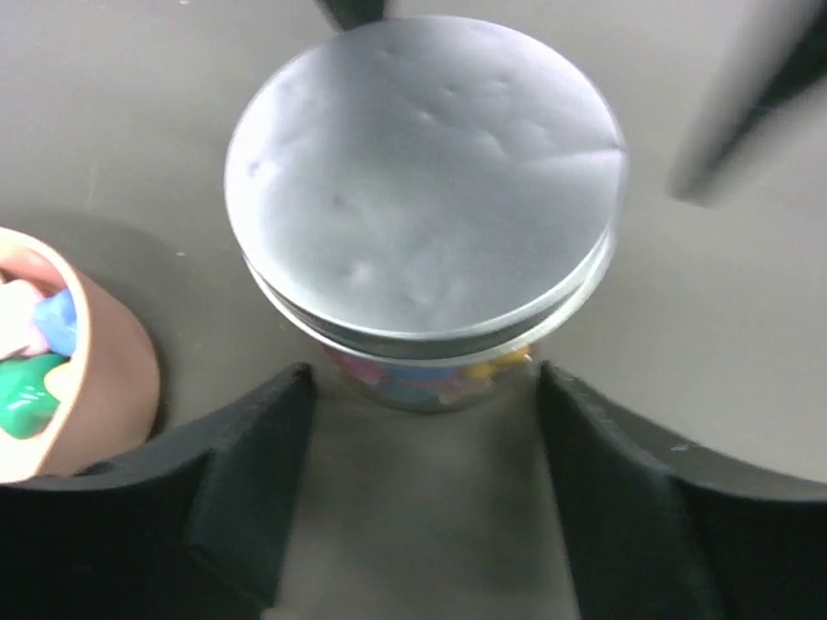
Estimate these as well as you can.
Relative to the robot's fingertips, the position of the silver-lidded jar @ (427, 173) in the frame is higher.
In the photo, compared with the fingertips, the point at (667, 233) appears higher.
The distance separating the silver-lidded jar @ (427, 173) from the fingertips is 6.8 centimetres.
